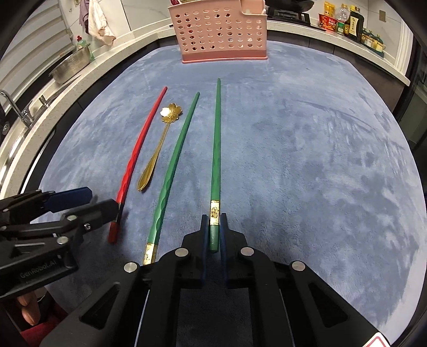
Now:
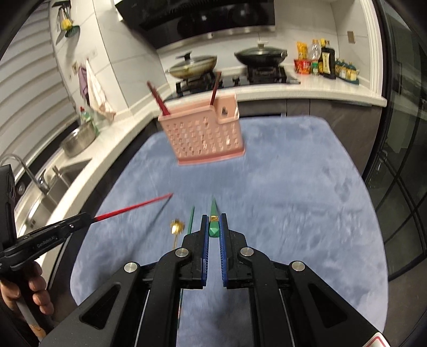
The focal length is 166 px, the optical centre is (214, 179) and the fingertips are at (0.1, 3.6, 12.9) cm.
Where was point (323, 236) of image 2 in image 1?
[375, 156]
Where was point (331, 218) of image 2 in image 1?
[378, 141]
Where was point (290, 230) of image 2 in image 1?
[338, 136]
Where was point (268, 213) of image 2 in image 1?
[306, 110]
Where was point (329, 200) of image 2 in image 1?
[372, 122]
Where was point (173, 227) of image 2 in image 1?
[166, 112]
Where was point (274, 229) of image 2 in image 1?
[317, 128]
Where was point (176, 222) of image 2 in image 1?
[170, 106]
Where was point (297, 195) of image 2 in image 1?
[338, 104]
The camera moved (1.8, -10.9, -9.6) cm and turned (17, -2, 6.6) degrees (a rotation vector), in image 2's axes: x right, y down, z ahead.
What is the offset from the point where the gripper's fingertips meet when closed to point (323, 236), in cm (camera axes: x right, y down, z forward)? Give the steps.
Same point in image 1: (375, 156)
Lens distortion: too large to triangulate
Depth ~ 22.4 cm
Right of the camera ~ 18.3 cm
Down from the camera ~ 9.6 cm
Offset = (right, down, depth) - fingertips = (18.3, 9.6, 22.4) - (0.1, 3.6, 12.9) = (18.2, 6.0, 9.5) cm
Between the fingers? no
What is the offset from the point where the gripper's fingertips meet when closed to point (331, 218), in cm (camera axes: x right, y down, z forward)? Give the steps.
Same point in image 1: (378, 141)
Lens distortion: too large to triangulate
Depth ~ 23.9 cm
Right of the camera ~ 21.0 cm
Down from the camera ~ 7.1 cm
Offset = (right, down, depth) - fingertips = (21.0, 7.1, 23.9) - (0.1, 3.6, 12.9) = (20.9, 3.5, 11.0) cm
Between the fingers? no
